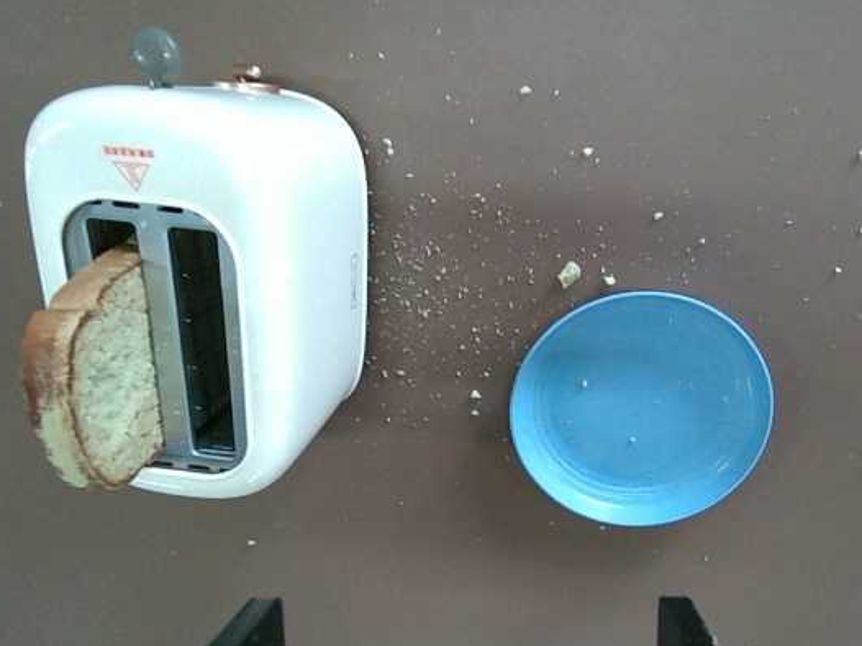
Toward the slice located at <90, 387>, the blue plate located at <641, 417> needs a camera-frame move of 29cm left, 3cm up and 21cm back.
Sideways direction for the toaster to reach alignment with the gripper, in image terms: right.
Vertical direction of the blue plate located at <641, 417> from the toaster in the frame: down
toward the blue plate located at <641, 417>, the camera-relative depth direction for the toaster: farther
